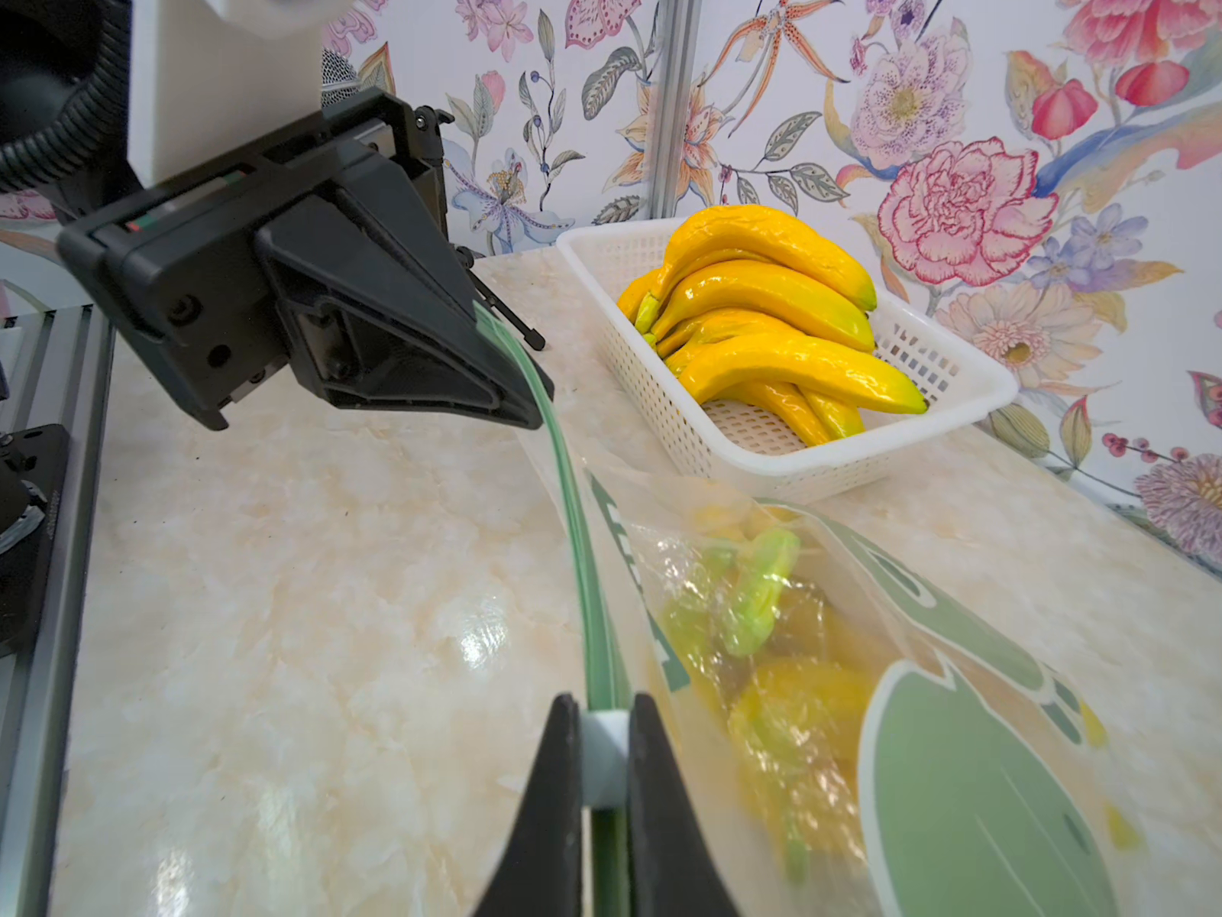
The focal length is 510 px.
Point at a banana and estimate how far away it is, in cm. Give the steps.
Pixel: (814, 364)
Opposite edges: (685, 366), (907, 377)
Size in the image = √((907 - 685)² + (377 - 366)²) = 222 px
Actual size ≈ 16.3 cm
Distance from the camera = focal length × actual size / size in the image = 510 × 16.3 / 222 = 37.4 cm
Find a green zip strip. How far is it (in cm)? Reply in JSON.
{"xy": [606, 682], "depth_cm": 8.6}
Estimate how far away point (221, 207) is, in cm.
12.6
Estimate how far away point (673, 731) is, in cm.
22.2
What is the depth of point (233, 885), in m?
0.229
